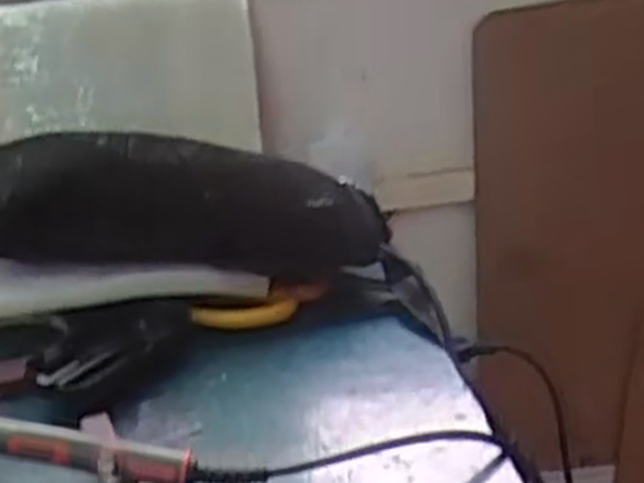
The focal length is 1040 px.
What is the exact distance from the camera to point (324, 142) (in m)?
0.789

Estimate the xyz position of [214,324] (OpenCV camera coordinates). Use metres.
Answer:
(-0.067, 0.052, 0.648)

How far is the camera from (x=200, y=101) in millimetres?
779

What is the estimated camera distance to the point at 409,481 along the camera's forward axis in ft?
1.636

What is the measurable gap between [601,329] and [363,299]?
283 millimetres

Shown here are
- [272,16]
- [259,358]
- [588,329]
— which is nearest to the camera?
[259,358]

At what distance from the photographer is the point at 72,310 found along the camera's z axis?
62.9 cm

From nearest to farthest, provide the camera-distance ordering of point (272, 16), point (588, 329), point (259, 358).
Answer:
point (259, 358)
point (272, 16)
point (588, 329)

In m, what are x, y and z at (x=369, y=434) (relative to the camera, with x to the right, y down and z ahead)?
(0.024, 0.101, 0.542)

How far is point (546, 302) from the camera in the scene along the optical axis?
2.826 feet

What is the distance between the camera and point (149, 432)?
0.549 metres

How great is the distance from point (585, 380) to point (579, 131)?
21.5 centimetres

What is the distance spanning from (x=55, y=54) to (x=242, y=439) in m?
0.341

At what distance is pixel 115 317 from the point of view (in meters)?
0.630

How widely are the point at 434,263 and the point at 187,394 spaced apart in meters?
0.333

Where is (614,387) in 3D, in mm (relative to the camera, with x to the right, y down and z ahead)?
(241, 123, 893)

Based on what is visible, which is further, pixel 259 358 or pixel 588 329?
pixel 588 329

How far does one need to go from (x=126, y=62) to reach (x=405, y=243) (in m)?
0.264

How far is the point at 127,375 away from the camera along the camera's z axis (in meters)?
0.573

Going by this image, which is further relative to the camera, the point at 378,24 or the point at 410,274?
the point at 378,24

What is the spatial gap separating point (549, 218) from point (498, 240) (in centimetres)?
4.1

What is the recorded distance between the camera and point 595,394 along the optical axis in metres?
0.892
